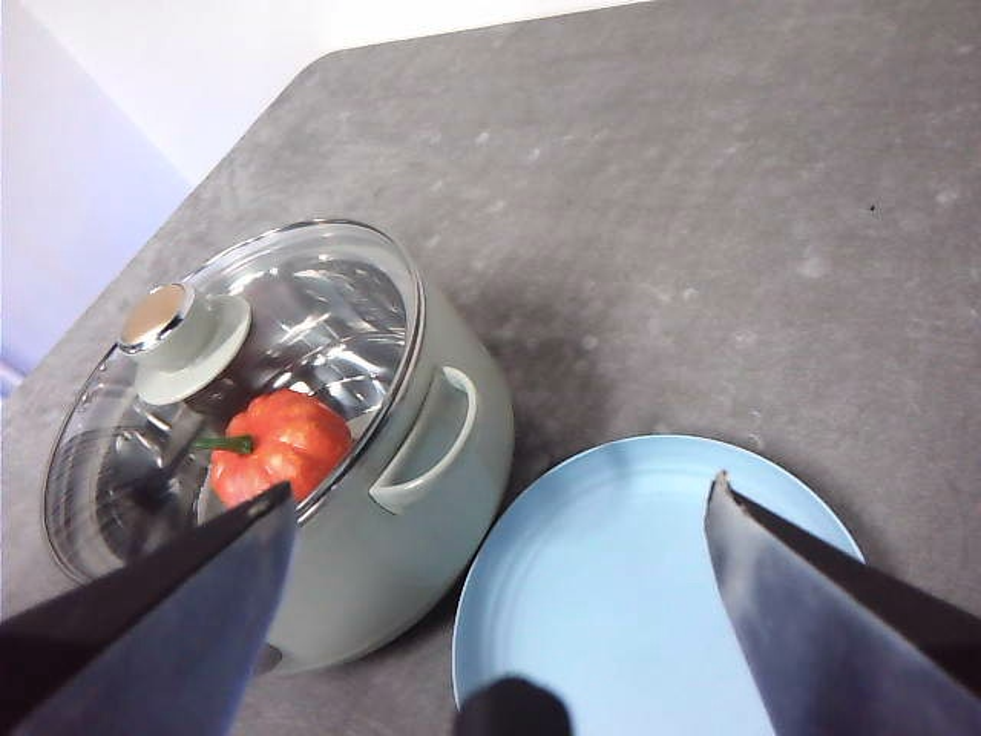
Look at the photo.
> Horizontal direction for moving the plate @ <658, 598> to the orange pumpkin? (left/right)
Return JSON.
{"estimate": "left"}
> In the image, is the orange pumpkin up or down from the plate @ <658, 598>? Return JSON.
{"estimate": "up"}
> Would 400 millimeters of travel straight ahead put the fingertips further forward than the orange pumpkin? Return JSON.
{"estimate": true}
